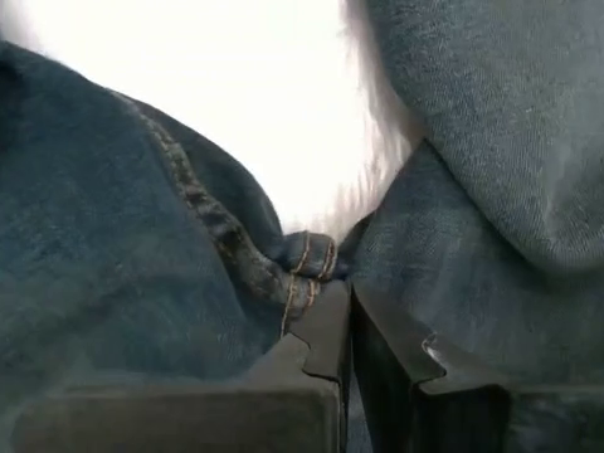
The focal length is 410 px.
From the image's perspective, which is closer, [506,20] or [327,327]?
[327,327]

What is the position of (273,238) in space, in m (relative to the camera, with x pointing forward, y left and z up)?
(0.149, 0.010, -0.004)

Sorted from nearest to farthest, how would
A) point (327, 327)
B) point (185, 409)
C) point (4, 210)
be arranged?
1. point (185, 409)
2. point (327, 327)
3. point (4, 210)

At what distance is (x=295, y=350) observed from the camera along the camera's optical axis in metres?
0.07

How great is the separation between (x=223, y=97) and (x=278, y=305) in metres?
0.08

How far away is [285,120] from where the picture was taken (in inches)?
6.12

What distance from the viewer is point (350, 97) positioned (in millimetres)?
161

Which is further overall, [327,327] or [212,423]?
[327,327]

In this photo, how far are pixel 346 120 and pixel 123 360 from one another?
0.383 feet

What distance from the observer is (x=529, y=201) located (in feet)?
0.52

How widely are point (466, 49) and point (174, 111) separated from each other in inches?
4.41

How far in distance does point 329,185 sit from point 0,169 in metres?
0.11

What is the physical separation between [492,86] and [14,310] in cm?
18.2

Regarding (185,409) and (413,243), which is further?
(413,243)

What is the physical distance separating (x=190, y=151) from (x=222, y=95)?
2.4cm

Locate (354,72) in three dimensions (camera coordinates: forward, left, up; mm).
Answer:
(162, -21, 61)

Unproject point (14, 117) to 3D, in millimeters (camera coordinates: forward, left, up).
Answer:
(130, 91, 34)

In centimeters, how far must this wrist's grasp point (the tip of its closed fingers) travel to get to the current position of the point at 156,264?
6.5

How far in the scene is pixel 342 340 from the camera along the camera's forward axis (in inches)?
2.85

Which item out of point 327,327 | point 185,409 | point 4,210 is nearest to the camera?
point 185,409

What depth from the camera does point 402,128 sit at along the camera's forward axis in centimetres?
16.7

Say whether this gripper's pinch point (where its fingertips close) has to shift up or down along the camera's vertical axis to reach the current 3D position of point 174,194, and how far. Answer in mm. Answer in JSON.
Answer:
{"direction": "up", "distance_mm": 32}

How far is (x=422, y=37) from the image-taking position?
0.15 metres

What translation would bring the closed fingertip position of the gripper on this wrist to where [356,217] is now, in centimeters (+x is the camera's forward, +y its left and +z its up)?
(5.3, -0.9, 2.4)

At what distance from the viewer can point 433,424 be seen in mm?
51

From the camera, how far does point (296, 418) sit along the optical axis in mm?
36

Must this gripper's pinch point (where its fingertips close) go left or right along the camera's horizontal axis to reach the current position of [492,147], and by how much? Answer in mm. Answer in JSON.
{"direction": "right", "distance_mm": 62}
